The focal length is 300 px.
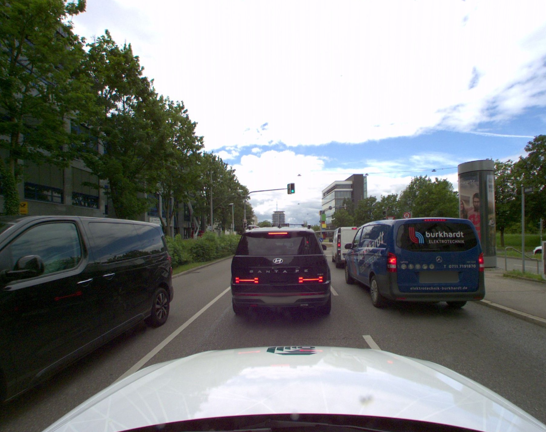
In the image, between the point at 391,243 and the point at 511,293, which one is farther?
the point at 511,293

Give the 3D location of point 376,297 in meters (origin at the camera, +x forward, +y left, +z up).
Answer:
(5.92, -2.16, -1.65)

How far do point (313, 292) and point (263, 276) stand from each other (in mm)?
886

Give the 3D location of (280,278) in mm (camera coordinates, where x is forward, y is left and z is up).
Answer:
(4953, -143, -1047)

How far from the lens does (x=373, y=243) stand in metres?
6.47

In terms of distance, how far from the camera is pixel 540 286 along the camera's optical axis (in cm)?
721

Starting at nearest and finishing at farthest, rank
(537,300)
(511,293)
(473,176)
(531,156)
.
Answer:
(537,300) → (511,293) → (473,176) → (531,156)

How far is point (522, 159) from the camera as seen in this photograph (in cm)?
3348

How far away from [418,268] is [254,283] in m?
3.02

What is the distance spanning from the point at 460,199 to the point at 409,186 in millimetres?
52035

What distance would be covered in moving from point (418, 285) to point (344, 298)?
1982mm

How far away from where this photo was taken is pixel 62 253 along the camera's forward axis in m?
3.25

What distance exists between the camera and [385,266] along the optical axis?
553 cm

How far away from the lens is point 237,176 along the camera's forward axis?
51995 millimetres

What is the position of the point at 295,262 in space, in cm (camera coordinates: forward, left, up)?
(486, -39, -77)

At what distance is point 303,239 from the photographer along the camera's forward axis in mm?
5026

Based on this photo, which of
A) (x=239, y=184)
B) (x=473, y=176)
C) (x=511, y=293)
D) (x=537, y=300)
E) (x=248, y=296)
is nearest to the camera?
(x=248, y=296)

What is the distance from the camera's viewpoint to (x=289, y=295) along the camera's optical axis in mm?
4845

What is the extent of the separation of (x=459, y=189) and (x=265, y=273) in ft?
42.0

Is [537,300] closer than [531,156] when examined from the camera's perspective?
Yes

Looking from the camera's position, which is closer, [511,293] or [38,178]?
[511,293]

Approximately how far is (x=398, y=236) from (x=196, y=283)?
7.31 metres

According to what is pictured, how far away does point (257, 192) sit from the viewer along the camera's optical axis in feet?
96.1
